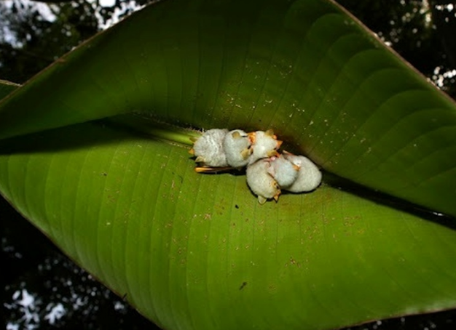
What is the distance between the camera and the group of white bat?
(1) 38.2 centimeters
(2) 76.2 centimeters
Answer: 2
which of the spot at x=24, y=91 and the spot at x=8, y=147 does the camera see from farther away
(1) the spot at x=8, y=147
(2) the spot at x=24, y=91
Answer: 1
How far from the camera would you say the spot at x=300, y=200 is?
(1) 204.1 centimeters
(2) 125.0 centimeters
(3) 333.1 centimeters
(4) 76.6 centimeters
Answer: 4
